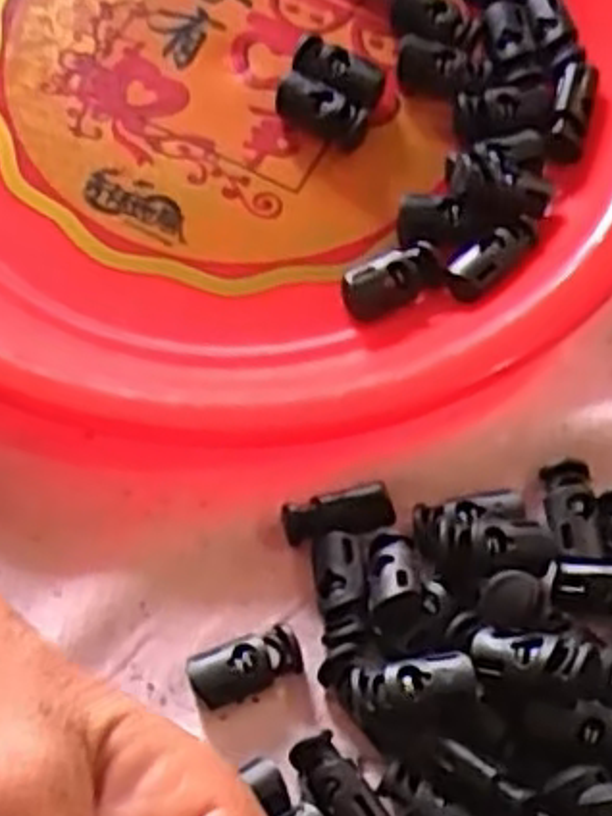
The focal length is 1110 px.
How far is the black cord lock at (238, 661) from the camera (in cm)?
26.7
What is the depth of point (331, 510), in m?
0.272
